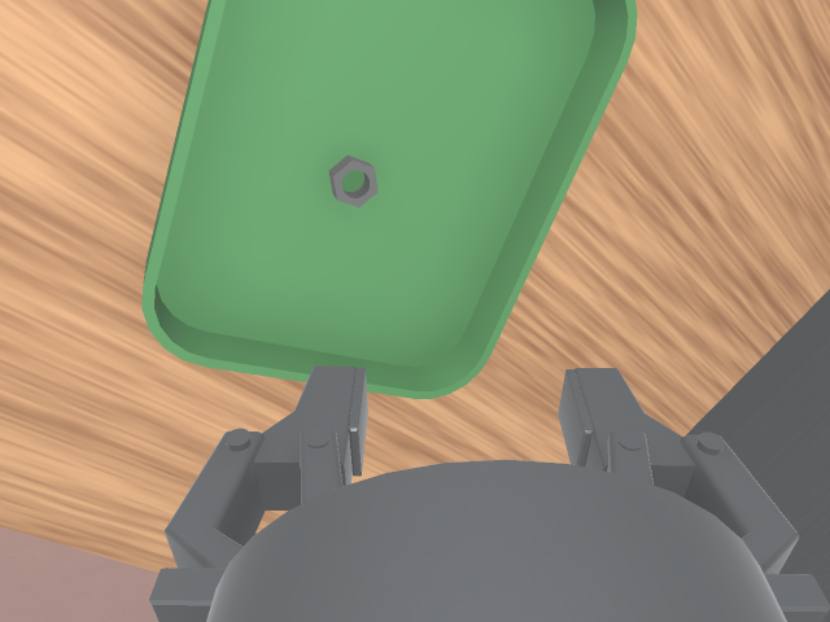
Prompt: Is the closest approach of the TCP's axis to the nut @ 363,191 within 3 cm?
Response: nope

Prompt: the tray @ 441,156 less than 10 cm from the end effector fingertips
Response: nope

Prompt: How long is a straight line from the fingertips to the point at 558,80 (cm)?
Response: 21.0 cm

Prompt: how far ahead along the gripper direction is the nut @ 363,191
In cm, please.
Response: 15.9 cm

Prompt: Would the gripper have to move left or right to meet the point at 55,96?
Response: left

